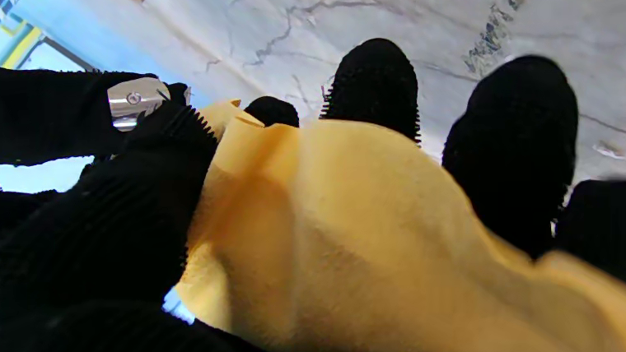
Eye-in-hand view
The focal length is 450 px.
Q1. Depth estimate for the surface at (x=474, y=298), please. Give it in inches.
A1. around 2.7 in

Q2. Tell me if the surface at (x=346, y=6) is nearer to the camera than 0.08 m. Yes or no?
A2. no

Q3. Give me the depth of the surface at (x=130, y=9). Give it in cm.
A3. around 48.3 cm

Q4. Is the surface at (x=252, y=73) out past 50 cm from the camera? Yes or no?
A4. no

